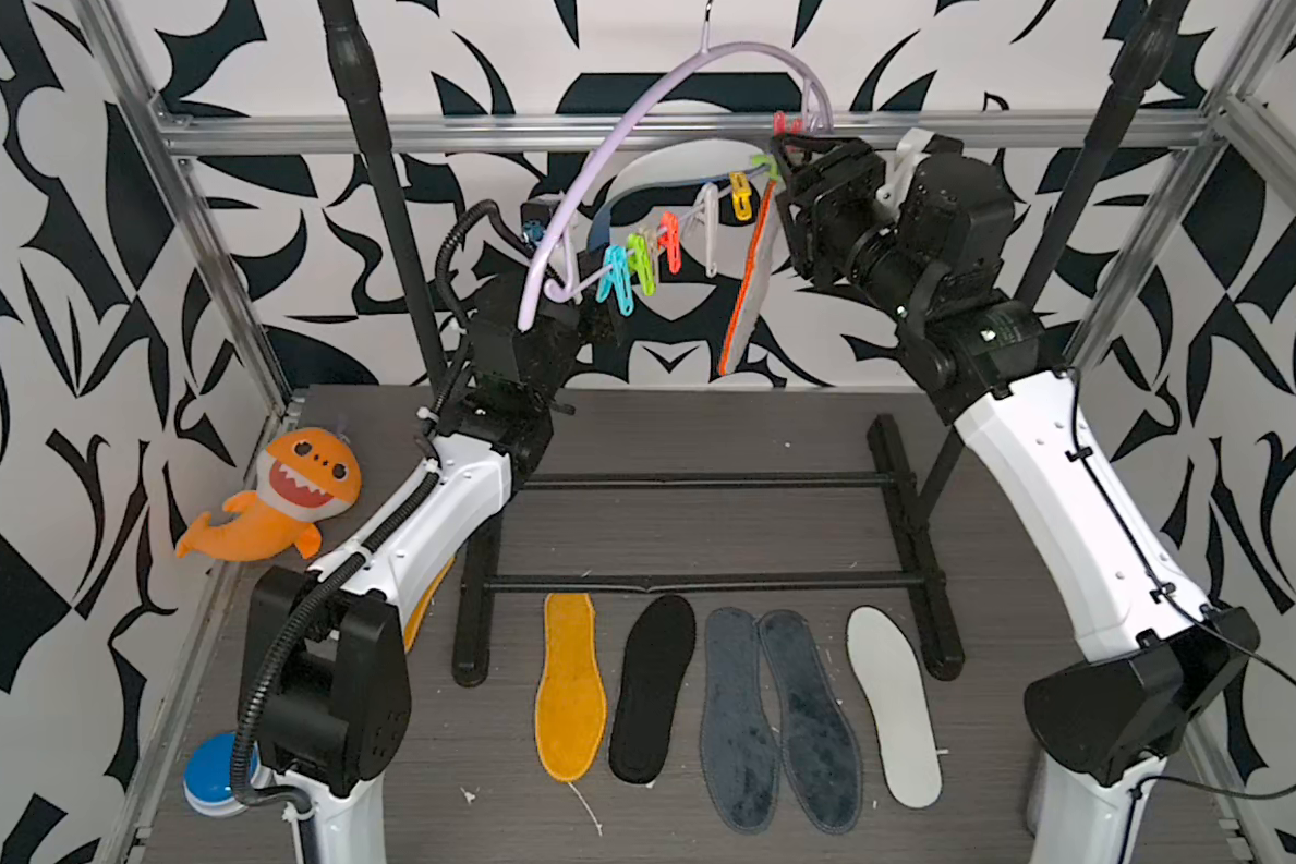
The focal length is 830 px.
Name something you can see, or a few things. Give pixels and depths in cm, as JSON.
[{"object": "black foam insole", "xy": [662, 643], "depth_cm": 97.9}, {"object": "orange shark plush toy", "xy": [306, 475], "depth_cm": 102.4}]
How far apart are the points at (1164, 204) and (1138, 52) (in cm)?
52.0
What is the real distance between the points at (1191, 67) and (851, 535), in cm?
64.6
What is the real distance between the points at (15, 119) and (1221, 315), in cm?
126.3
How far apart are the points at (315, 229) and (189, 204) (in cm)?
14.5
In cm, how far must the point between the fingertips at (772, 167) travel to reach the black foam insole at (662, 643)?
54.1
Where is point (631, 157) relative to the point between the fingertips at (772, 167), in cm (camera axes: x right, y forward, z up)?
-12.0, 7.7, 3.9
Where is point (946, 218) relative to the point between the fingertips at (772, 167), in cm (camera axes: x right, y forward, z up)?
8.4, -17.2, -9.9
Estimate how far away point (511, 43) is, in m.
0.887
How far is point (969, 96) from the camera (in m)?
0.940
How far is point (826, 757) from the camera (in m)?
0.884
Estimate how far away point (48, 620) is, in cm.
80.2
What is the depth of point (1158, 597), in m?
0.491
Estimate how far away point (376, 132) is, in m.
0.629
